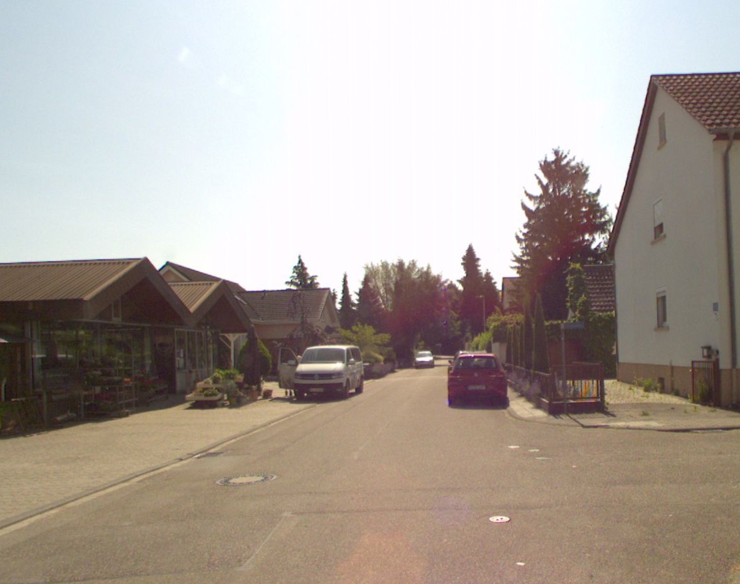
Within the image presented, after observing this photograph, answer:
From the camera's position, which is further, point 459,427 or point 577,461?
point 459,427

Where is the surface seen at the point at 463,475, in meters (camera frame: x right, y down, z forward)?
(1.20, 2.24, 7.53)

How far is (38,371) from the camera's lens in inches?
712

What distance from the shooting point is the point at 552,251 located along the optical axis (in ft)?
180

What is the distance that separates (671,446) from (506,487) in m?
3.99

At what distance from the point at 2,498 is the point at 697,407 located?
1330 centimetres

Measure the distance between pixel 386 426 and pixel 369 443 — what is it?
8.33ft

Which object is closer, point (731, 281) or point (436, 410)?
point (731, 281)

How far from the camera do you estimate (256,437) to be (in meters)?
13.1

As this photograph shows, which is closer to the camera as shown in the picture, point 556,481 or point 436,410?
point 556,481

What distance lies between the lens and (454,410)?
16.2 metres

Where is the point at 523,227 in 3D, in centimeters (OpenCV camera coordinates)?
(1473, -593, 5860)

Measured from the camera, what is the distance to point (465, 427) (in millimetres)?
12684

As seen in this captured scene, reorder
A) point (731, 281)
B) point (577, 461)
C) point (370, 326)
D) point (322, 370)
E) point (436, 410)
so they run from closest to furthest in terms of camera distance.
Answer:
point (577, 461) → point (731, 281) → point (436, 410) → point (322, 370) → point (370, 326)

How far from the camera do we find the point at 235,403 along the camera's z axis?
21804 millimetres

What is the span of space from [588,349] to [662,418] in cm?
1617

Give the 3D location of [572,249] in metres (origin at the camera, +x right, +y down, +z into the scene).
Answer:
(18.46, -3.75, 55.19)

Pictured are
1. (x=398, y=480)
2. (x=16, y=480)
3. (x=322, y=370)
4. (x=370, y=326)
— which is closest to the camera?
(x=398, y=480)

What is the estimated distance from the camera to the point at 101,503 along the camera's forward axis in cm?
759

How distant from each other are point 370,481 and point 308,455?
9.29 feet

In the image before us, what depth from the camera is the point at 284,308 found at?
4780 cm

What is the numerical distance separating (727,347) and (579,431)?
5386mm

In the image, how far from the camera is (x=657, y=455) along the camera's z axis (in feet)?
28.0
